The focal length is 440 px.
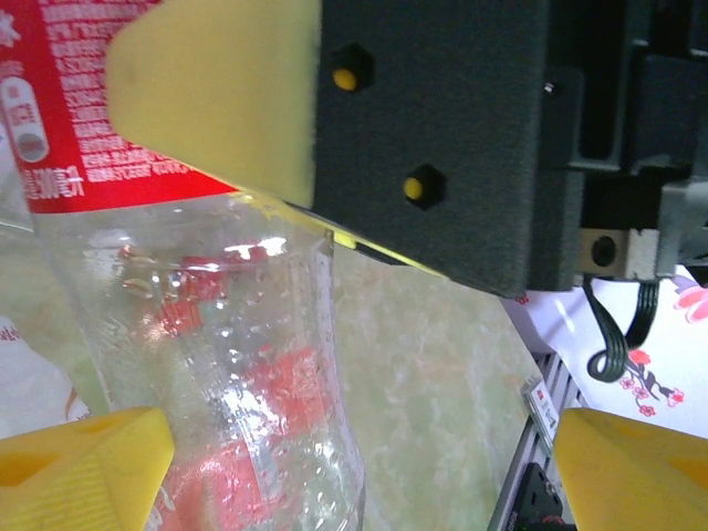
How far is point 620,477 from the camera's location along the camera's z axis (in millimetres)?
73

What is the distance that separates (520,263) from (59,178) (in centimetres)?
7.8

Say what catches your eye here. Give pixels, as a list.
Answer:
- red-labelled bottle (221,333)

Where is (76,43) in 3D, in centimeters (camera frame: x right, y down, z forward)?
(-4.6, -3.6, 7.1)

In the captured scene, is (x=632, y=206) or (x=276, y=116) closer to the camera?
(x=276, y=116)

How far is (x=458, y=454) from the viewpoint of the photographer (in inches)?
17.16

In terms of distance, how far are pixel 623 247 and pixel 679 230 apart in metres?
0.011

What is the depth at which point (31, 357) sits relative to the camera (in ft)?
0.610

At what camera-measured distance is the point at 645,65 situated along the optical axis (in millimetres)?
66

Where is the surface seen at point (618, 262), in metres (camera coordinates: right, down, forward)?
(0.048, 0.000, 0.078)

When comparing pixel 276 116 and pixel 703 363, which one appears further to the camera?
pixel 703 363

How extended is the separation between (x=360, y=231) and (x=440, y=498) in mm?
411

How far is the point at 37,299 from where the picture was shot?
239 mm

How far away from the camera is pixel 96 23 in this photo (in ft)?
0.232

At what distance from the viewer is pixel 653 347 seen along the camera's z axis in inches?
23.84

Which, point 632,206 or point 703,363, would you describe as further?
point 703,363

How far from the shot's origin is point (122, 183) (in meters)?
0.077

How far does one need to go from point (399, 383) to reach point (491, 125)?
0.380 metres
